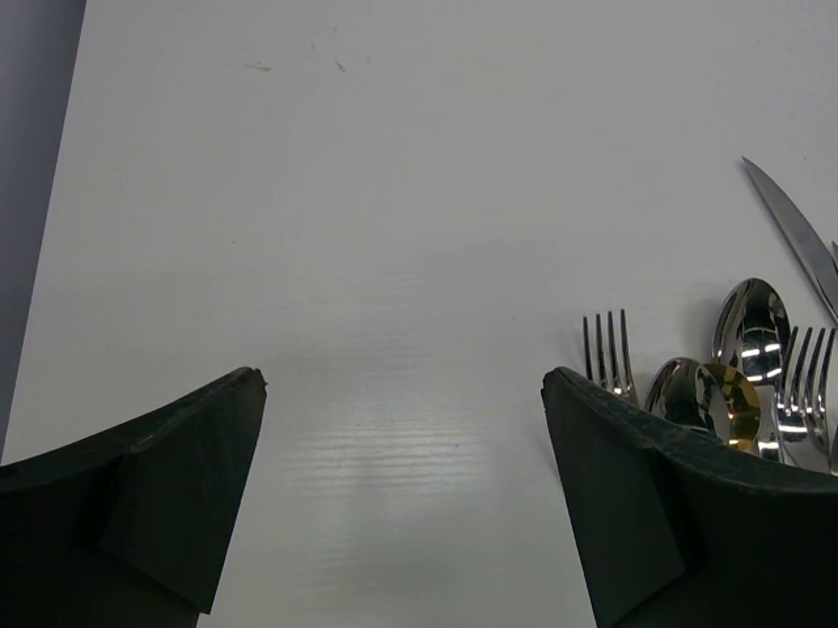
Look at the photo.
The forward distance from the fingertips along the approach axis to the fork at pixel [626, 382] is 2.3 inches.
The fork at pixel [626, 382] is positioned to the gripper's right.
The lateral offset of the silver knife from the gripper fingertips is 8.7 inches to the right.
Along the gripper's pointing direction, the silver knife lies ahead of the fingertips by 5.0 inches.
